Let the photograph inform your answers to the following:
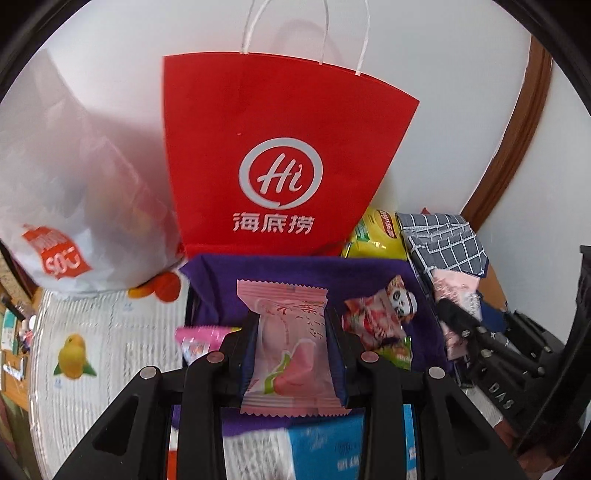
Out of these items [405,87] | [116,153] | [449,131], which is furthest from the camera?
[449,131]

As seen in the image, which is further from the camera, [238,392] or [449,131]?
[449,131]

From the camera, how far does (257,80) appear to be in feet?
0.443

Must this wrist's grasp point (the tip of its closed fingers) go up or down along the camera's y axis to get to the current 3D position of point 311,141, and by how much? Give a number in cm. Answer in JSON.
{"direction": "up", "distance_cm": 14.0}

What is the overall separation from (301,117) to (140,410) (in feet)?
0.696

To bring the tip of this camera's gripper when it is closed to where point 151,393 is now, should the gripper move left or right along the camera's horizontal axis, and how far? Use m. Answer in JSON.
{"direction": "left", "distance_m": 0.044}

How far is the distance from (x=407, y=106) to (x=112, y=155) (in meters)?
0.302

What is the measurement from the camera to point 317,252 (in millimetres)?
317

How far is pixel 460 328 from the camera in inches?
4.92

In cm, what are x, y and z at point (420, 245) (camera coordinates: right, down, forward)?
(21.5, -1.8, 33.7)

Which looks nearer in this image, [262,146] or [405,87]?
[262,146]

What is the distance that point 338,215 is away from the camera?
10.54 inches

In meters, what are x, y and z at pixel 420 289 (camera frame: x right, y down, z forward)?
(0.202, 0.052, 0.314)

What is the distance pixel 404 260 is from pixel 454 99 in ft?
1.093

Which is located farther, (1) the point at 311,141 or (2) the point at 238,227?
(2) the point at 238,227

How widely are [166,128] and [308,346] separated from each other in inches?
7.63

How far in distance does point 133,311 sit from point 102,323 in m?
0.053

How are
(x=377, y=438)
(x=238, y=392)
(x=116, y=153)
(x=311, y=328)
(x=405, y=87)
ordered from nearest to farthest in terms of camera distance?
(x=377, y=438) → (x=238, y=392) → (x=311, y=328) → (x=116, y=153) → (x=405, y=87)

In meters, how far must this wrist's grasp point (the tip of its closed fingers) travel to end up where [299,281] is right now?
0.185

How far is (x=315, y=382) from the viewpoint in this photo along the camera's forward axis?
0.082 m

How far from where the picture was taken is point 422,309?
0.296 m

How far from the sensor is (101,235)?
0.166 metres

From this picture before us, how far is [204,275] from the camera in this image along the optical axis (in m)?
0.267

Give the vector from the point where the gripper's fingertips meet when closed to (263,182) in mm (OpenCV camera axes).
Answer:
(-27, -109, 88)

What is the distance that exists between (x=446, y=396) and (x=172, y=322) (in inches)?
11.09

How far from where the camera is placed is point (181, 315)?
256mm

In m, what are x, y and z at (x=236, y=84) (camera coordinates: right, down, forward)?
(-0.042, -0.133, 0.135)
